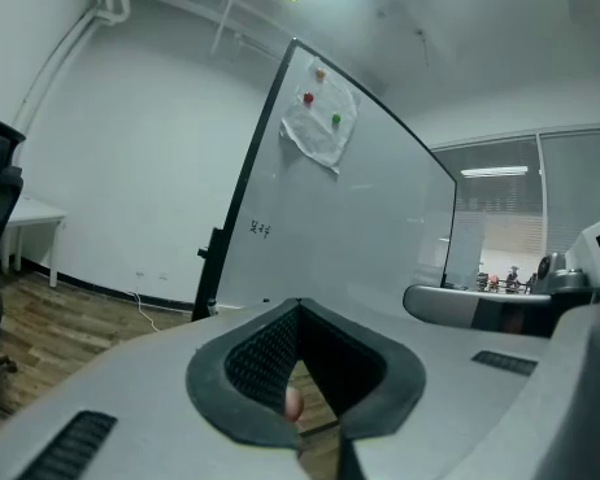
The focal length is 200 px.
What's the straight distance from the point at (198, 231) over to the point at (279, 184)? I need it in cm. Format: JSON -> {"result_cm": 182.8}
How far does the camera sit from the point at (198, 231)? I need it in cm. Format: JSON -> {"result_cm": 194.8}
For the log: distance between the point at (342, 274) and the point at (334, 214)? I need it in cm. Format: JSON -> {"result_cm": 18.1}
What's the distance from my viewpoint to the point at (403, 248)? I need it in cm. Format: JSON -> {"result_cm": 73.0}
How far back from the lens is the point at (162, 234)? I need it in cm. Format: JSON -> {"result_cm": 177.1}
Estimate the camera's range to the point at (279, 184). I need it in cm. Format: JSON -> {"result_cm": 43.9}
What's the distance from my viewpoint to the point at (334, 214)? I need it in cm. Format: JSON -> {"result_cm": 53.1}
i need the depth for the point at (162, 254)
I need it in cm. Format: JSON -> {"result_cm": 181.4}
